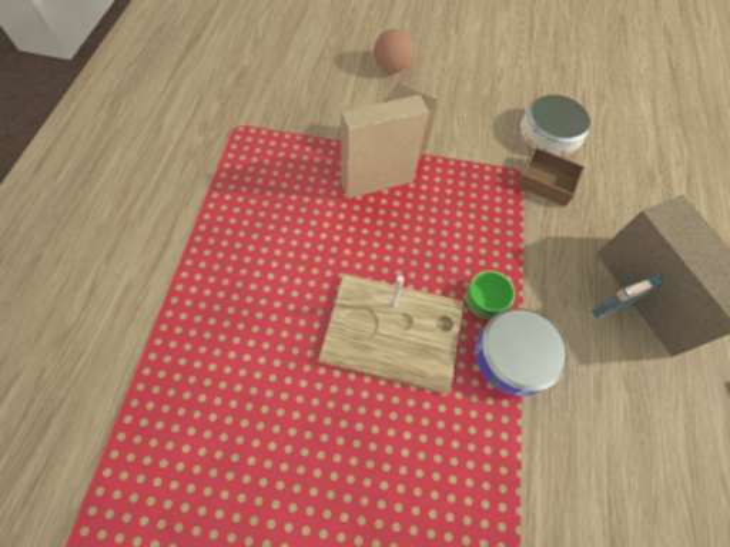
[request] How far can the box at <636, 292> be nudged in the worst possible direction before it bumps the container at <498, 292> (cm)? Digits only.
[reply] 9
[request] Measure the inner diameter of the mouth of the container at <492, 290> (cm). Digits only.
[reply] 4
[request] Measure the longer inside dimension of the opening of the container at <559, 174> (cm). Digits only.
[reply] 6
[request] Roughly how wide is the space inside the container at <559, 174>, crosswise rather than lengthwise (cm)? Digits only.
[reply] 5
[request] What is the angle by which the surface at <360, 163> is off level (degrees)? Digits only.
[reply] 90
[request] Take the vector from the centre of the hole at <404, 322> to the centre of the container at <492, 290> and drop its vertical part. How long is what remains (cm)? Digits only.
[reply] 10
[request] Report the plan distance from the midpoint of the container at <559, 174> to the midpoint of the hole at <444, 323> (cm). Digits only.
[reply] 25
